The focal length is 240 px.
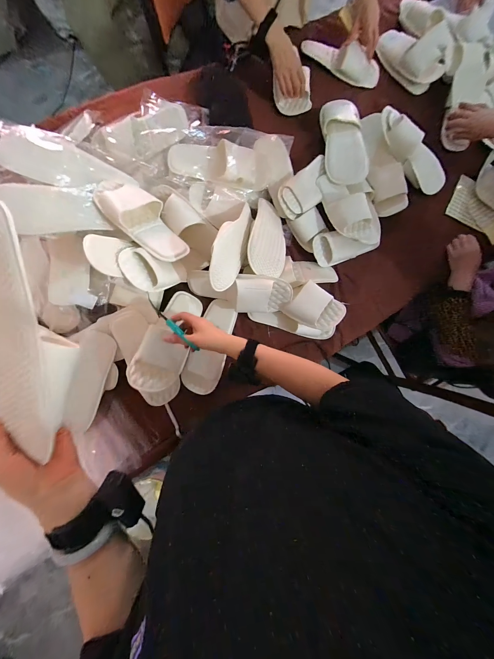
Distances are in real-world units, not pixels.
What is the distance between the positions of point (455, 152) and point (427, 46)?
33.3cm

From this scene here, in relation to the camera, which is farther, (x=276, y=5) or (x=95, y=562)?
(x=276, y=5)

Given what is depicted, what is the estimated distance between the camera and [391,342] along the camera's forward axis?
43.34 inches

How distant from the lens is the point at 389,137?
696 mm

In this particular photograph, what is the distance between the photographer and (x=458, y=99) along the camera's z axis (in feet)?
2.608

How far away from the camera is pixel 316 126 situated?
78.3cm

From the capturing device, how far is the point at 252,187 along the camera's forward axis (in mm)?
668

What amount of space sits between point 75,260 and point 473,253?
1063 millimetres

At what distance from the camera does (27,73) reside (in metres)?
1.474

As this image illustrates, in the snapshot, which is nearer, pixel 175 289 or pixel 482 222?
pixel 175 289

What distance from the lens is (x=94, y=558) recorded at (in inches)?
11.59

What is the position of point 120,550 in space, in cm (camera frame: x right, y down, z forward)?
(-16.3, 28.4, 31.2)

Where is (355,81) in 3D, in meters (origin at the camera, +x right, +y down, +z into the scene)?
(0.365, -0.836, 0.818)

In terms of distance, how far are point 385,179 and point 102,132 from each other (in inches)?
31.43

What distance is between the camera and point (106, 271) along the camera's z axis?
0.497 meters

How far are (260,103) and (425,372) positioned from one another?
1160mm

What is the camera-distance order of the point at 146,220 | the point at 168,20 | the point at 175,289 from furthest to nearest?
1. the point at 168,20
2. the point at 175,289
3. the point at 146,220

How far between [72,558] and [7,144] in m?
0.766

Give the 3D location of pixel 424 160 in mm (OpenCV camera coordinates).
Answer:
(524, -500, 719)

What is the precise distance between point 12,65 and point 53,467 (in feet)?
7.828

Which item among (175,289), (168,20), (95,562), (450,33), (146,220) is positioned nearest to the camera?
(95,562)

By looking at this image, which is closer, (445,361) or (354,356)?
(445,361)

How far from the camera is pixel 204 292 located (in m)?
0.677
